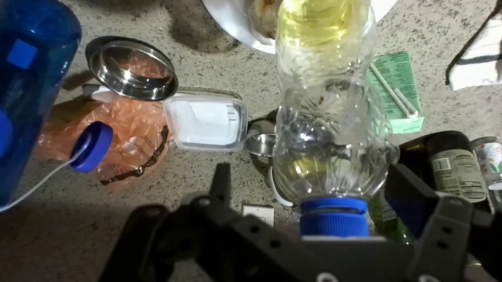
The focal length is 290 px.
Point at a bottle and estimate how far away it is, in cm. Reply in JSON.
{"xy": [459, 180], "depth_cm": 54.9}
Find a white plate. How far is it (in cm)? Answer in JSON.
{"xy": [225, 15], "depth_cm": 34.4}
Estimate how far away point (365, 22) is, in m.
0.216
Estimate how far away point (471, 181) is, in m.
0.547
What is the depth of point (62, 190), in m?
0.628
